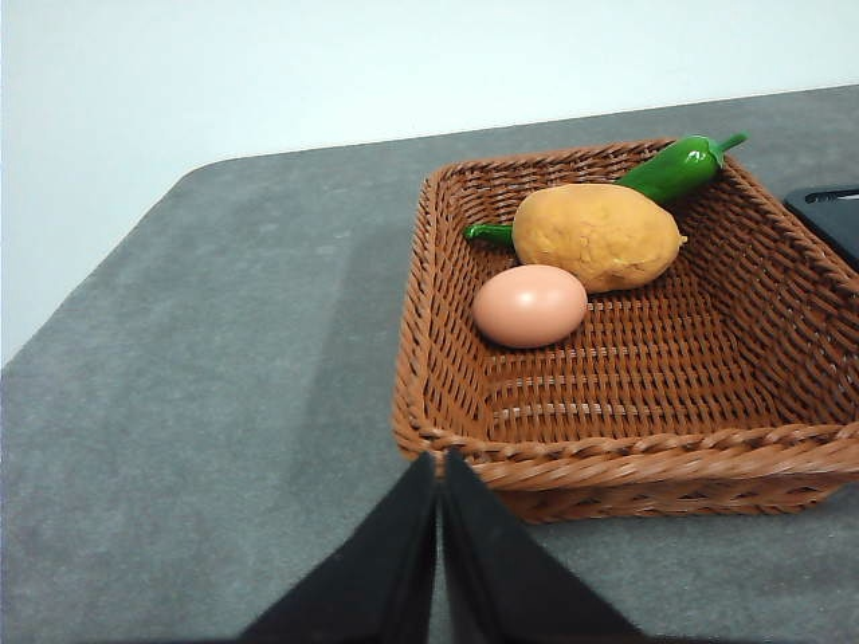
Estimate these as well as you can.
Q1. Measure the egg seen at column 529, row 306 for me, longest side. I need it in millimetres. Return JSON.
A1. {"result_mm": 60}

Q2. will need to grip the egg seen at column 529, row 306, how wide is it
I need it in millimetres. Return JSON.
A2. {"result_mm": 43}

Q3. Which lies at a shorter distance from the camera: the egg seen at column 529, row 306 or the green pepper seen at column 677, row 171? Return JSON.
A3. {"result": "egg"}

